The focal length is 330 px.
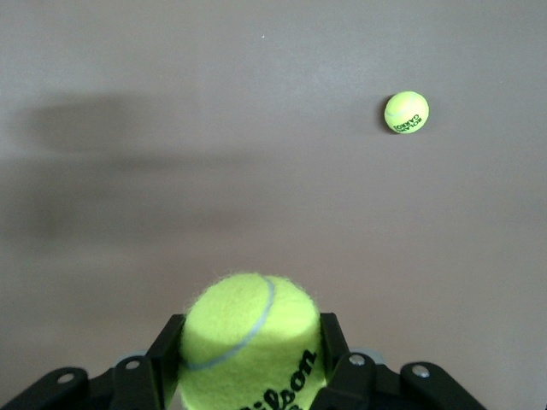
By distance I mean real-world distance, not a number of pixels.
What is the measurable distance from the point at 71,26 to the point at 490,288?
916 millimetres

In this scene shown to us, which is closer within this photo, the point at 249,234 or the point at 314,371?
the point at 314,371

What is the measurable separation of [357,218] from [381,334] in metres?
0.276

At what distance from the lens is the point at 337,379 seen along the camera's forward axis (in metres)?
0.101

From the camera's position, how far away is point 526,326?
0.711 m

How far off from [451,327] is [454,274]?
12.9 centimetres

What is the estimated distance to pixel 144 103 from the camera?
1.853 ft

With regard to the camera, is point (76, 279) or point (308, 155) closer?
point (308, 155)

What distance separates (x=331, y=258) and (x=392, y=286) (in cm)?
14.6

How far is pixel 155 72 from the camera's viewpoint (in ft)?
1.805

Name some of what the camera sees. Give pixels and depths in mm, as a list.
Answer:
- ball [249,337]: 123 mm

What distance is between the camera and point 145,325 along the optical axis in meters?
0.695

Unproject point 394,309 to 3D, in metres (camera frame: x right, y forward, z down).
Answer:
(0.251, 0.694, 0.218)

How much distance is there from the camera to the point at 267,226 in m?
0.634

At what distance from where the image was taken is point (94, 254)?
645 millimetres

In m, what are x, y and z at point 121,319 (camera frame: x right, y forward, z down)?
(-0.322, 0.689, 0.237)

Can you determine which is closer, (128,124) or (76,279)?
(128,124)

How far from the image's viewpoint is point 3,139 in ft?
1.894
